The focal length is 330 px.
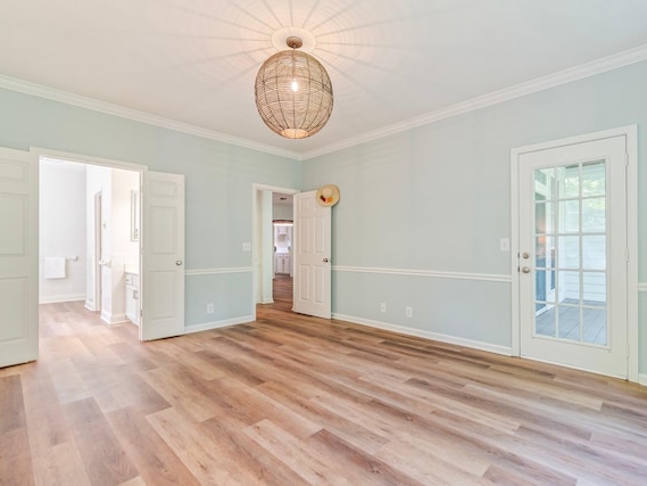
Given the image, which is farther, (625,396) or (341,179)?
(341,179)

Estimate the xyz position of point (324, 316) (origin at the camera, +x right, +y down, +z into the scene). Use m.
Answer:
(0.03, 1.17, 5.25)

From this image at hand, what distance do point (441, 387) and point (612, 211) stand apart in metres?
2.11

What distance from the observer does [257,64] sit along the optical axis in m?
2.95

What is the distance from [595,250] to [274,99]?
301cm

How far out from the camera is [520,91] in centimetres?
325

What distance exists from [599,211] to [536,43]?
1530mm

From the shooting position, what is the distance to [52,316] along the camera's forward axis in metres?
5.59

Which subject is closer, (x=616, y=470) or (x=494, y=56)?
(x=616, y=470)

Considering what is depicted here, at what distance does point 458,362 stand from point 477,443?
1.35m

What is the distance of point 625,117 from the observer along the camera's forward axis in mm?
2708

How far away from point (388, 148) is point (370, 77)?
1432 mm

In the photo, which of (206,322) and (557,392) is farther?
(206,322)

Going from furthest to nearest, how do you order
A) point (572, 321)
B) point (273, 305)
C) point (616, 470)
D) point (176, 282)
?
point (273, 305) > point (176, 282) > point (572, 321) > point (616, 470)

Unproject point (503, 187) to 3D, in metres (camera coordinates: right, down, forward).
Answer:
(1.89, -0.58, 3.41)

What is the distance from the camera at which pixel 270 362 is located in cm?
331

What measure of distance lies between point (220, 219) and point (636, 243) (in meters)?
4.61

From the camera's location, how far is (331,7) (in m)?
2.23

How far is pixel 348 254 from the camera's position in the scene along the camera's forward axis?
505cm

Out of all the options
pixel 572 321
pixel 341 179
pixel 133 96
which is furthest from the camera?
pixel 341 179

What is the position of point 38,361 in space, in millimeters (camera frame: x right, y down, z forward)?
(-2799, 1165, 3417)

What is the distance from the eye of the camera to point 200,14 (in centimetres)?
234

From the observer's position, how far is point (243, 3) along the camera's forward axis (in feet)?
7.27
